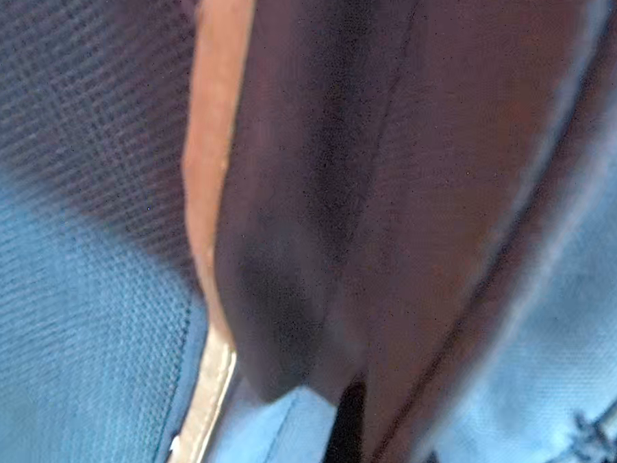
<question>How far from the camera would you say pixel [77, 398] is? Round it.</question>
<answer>5 inches.</answer>
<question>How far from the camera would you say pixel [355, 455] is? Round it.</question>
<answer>3 inches.</answer>
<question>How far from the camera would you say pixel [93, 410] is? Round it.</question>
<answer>5 inches.</answer>
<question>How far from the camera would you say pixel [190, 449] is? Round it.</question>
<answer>5 inches.</answer>
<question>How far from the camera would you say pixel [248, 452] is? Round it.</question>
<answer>5 inches.</answer>
